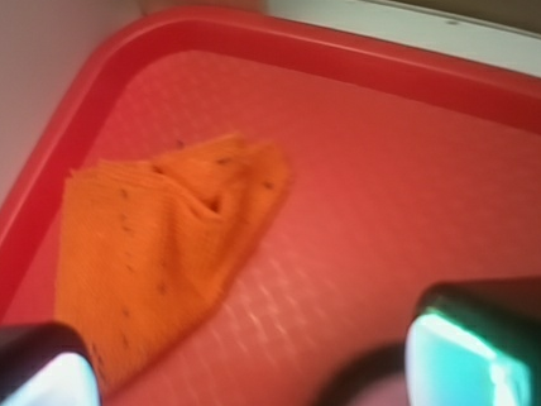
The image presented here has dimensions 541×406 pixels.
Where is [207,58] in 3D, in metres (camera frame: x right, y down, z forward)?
(-0.032, -0.073, 0.209)

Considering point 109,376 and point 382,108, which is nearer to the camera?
point 109,376

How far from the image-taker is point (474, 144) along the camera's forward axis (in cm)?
18.3

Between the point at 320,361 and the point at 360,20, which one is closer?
the point at 320,361

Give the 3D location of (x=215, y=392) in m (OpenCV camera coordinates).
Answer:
(-0.021, 0.073, 0.160)

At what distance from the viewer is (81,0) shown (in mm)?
186

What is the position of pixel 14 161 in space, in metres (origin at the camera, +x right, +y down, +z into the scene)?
(-0.116, -0.019, 0.180)

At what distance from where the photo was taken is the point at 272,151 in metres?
0.184

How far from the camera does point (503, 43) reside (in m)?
0.203

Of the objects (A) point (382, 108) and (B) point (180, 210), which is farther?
(A) point (382, 108)

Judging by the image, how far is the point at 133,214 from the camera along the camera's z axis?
14.7cm

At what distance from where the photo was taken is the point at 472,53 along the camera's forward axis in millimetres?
203

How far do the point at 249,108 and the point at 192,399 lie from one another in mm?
129

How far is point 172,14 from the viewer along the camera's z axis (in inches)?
7.97

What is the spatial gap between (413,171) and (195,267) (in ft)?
0.332

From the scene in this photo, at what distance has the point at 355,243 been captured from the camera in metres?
0.174

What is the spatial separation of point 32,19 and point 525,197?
0.733 ft

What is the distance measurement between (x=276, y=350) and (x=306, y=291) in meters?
0.026

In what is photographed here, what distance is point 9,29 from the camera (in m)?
0.163

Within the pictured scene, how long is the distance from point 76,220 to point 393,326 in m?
0.128

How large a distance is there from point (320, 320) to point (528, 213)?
0.319 feet
